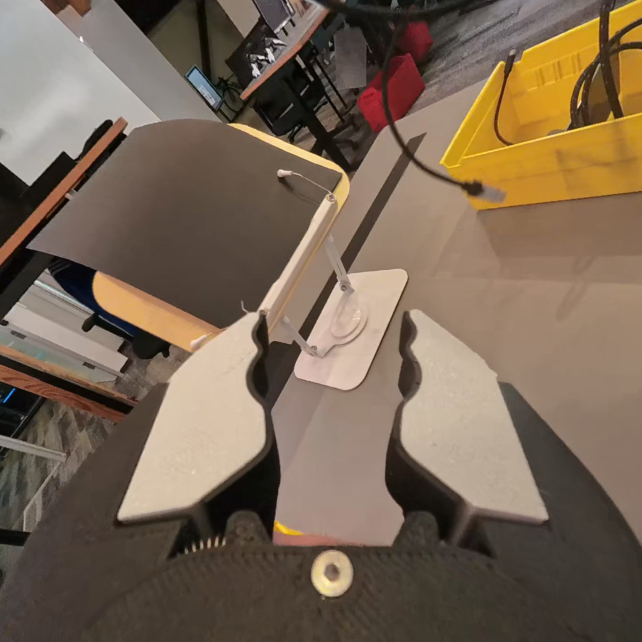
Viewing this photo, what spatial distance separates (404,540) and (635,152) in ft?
1.525

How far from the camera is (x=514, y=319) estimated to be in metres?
0.384

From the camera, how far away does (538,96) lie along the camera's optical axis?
502 millimetres

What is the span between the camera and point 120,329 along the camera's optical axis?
6.366 ft

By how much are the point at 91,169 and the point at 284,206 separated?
1419mm

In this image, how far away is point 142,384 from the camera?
317.4cm

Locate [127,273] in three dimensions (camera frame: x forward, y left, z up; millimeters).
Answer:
(440, 245, 59)

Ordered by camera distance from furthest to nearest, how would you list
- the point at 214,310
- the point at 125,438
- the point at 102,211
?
the point at 102,211 → the point at 214,310 → the point at 125,438

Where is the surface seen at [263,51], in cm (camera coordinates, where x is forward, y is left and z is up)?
(241.7, 38.4, 182.8)

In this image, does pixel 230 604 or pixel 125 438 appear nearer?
pixel 230 604

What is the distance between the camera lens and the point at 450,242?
52.8 centimetres

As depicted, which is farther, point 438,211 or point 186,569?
point 438,211

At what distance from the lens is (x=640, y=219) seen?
0.355 m

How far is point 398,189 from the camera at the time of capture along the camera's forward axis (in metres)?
0.723

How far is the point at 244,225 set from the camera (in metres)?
0.468

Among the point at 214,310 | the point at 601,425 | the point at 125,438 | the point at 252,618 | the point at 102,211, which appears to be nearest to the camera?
the point at 252,618

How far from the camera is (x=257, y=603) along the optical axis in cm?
4.4

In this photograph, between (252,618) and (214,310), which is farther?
(214,310)

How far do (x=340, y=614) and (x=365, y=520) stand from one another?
375 mm

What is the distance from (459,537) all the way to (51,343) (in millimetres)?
4168

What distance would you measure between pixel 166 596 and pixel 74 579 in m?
0.018

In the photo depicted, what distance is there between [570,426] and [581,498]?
0.299 meters

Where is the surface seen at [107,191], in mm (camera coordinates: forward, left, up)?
(549, 331, 199)
